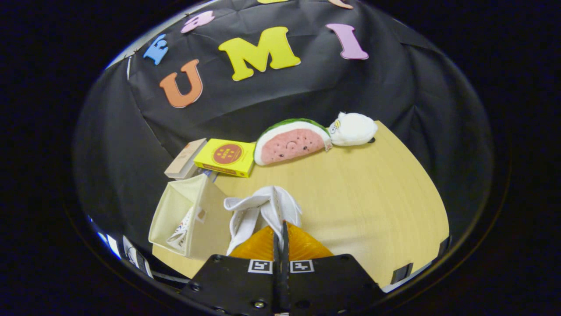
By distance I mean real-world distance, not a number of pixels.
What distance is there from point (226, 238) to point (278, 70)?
2.680 ft

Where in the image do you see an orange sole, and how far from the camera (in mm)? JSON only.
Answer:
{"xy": [302, 248], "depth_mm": 87}

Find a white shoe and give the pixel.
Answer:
(258, 210)

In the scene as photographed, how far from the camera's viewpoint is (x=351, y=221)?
29.7 centimetres

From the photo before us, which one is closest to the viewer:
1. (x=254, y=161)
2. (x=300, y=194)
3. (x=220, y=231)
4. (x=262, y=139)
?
(x=220, y=231)

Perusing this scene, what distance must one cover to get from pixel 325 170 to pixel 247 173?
0.914 feet

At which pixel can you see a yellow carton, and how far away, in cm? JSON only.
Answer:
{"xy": [225, 157], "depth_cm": 54.6}

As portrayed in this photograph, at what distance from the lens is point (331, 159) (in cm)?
49.1

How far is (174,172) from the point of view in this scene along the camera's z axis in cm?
50.3

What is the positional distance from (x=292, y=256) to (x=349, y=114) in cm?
54.9

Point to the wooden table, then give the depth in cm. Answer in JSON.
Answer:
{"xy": [359, 197], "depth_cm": 34.3}

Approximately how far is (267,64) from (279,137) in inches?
18.48

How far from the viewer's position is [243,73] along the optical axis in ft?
1.864

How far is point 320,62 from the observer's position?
0.524 m

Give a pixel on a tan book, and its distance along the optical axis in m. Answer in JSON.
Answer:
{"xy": [186, 158], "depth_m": 0.573}

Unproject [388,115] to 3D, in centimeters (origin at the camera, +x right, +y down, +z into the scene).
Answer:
(70.3, -35.6, 70.5)

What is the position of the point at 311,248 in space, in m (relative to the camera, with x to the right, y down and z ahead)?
(0.020, 0.075, 0.085)

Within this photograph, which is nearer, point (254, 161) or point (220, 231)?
point (220, 231)

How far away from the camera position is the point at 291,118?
75.9 cm

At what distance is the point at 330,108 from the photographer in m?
0.716

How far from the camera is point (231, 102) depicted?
675 millimetres

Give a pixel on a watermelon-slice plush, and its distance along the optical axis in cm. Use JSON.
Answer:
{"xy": [291, 143], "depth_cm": 48.7}

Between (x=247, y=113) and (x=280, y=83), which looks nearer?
(x=280, y=83)
